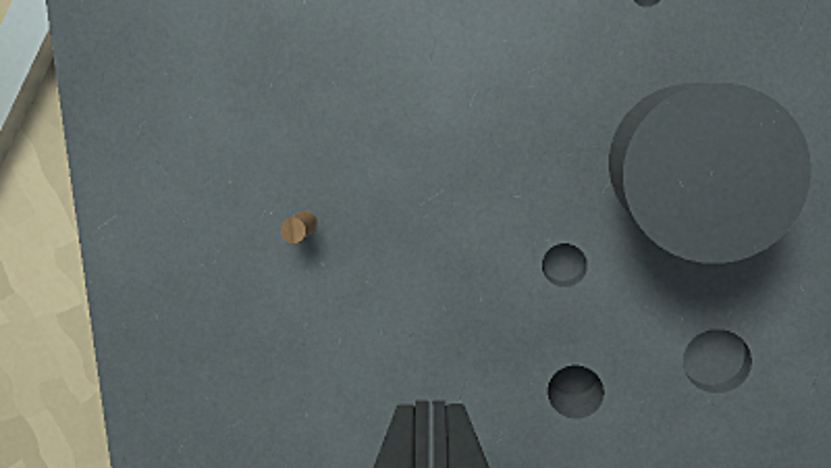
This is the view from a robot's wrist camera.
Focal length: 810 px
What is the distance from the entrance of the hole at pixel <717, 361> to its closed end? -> About 0.006 m
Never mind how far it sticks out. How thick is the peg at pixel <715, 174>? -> About 0.037 m
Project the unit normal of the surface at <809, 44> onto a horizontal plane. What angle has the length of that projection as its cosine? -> About 90°
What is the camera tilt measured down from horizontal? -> About 77°
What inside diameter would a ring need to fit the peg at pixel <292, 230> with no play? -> About 0.006 m
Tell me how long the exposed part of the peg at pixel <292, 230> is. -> About 0.011 m
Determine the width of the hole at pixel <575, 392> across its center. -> About 0.014 m
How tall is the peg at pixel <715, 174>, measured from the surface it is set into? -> About 0.028 m
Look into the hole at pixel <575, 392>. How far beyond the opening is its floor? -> About 0.016 m
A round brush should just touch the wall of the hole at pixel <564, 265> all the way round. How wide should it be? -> About 0.011 m
